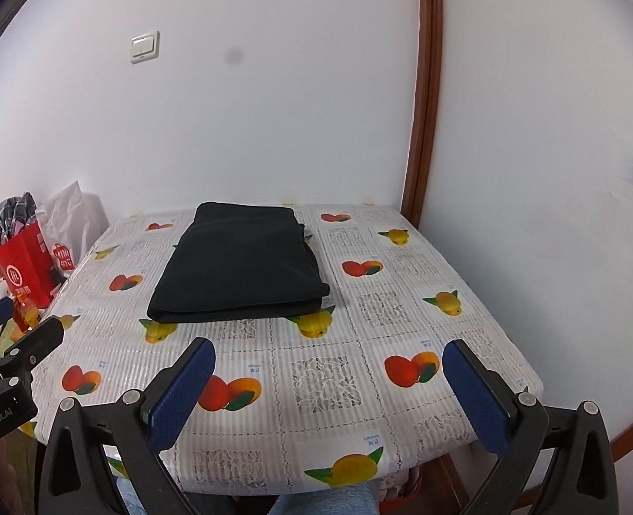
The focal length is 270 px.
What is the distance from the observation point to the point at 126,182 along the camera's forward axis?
657 mm

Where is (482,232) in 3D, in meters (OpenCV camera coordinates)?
(0.384, -0.061, 0.537)

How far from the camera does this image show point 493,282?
50.8 centimetres

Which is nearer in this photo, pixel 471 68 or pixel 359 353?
pixel 359 353

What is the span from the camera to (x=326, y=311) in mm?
427

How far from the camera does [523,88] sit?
0.327 metres

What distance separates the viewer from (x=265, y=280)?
421 mm

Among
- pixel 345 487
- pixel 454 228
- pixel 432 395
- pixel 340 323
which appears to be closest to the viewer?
pixel 345 487

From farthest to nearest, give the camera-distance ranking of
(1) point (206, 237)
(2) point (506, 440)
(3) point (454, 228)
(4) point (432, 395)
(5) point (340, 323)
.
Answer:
(3) point (454, 228), (1) point (206, 237), (5) point (340, 323), (4) point (432, 395), (2) point (506, 440)

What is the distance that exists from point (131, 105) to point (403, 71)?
0.798 m

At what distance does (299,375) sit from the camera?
32.2cm

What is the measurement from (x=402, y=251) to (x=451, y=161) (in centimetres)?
29.0

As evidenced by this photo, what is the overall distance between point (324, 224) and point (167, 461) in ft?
2.024

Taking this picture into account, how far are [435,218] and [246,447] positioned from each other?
72.7 cm

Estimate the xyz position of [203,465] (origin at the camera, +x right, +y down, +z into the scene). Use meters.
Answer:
(-0.124, 0.217, 0.201)

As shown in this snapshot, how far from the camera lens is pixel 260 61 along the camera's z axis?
561 millimetres

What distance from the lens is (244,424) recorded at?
252mm

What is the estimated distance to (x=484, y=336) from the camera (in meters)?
0.371

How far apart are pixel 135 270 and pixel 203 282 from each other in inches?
8.64

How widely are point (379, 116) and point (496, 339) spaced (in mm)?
650

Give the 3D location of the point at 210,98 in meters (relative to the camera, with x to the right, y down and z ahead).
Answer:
(-0.292, -0.427, 0.592)

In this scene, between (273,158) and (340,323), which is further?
(273,158)
